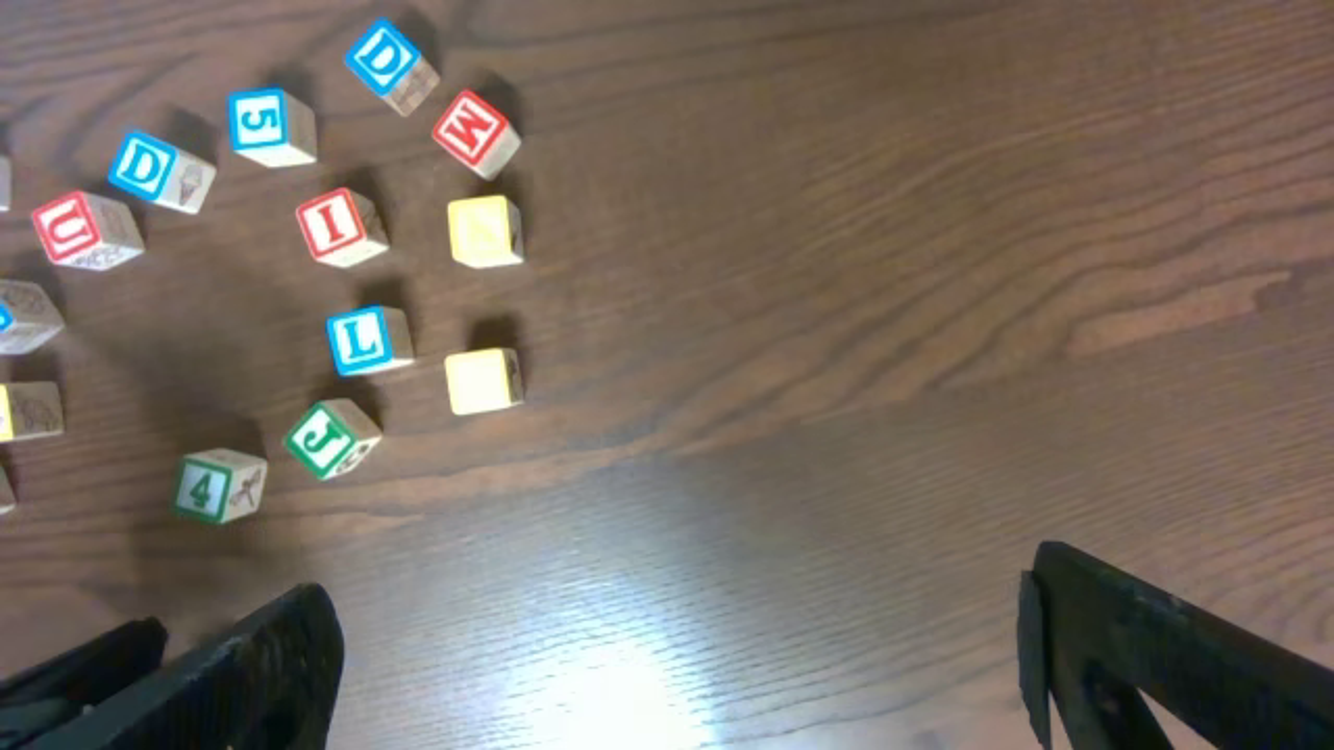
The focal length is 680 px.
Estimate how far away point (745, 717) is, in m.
0.375
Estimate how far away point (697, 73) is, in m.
0.371
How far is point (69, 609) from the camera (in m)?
0.389
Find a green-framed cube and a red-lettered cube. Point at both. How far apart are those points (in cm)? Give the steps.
Green-framed cube: at (336, 436), depth ≈ 35.1 cm
Red-lettered cube: at (340, 219), depth ≈ 34.9 cm
Offset in the image plane ≈ 11.2 cm
Depth offset = 35.1 - 34.9 = 0.2 cm
Distance = √(offset in the image plane² + depth offset²) = √(11.2² + 0.2²) = 11.2 cm
